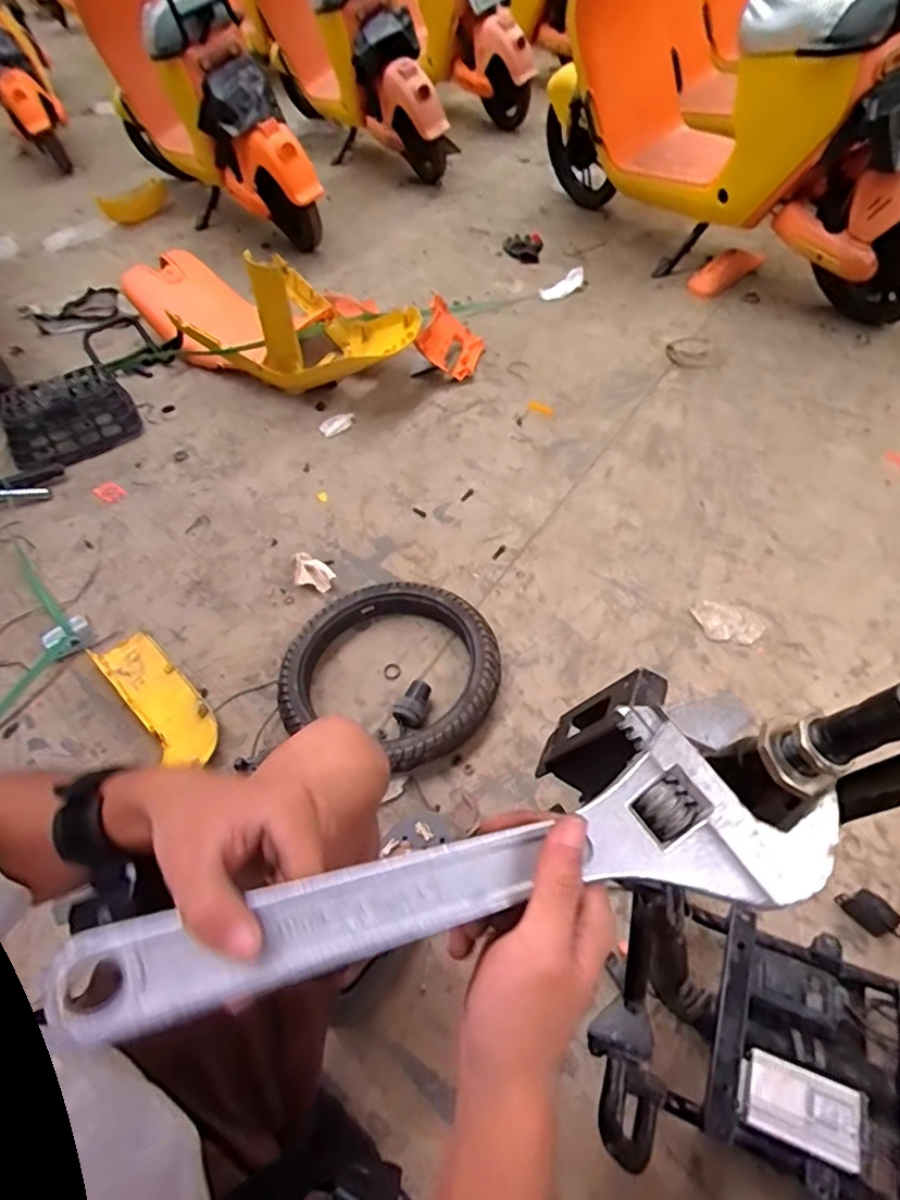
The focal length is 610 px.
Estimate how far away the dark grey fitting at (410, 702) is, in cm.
99.7
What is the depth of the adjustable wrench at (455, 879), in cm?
28.1
